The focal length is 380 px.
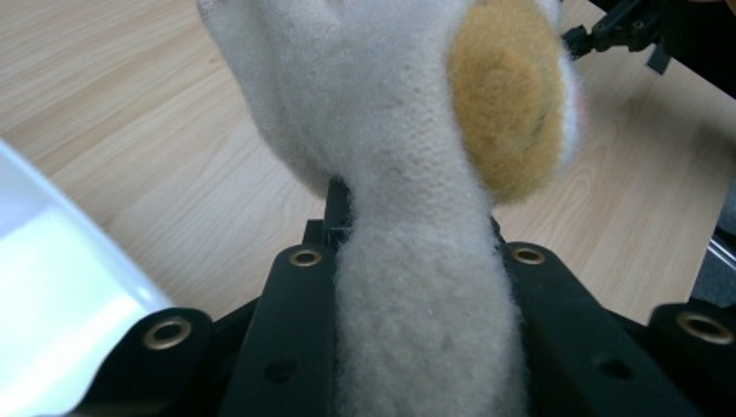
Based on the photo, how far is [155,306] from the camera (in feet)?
0.749

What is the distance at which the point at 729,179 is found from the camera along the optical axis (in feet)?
1.197

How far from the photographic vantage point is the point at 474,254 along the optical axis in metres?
0.071

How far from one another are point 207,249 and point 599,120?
1.213 feet

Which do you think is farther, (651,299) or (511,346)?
(651,299)

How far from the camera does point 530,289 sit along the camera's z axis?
0.070 meters

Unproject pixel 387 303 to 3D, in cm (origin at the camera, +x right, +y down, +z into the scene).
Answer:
(0.4, 1.7, 6.7)

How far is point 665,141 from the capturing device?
1.213 feet

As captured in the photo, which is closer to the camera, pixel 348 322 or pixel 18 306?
pixel 348 322

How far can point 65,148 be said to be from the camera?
0.259 metres

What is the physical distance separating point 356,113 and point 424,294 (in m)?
0.041

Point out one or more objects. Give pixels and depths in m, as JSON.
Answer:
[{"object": "cream cuff", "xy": [426, 320], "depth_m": 0.065}]

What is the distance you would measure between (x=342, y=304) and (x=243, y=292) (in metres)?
0.192

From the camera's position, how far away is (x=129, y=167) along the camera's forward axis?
26.2cm

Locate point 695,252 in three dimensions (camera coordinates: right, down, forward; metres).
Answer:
(0.280, 0.038, 0.320)

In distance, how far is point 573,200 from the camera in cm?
31.9

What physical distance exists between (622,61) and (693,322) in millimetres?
451

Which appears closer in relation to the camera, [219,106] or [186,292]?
[186,292]
